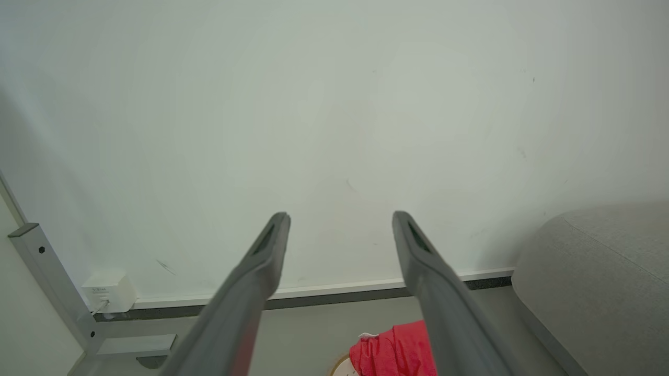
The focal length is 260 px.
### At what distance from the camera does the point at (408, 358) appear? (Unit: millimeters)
439

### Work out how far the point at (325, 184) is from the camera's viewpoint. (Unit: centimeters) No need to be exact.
60

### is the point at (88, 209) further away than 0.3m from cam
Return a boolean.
True

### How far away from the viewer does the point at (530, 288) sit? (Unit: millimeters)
593

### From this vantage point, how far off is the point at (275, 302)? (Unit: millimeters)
727

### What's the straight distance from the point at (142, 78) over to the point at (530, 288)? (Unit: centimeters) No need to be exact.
96

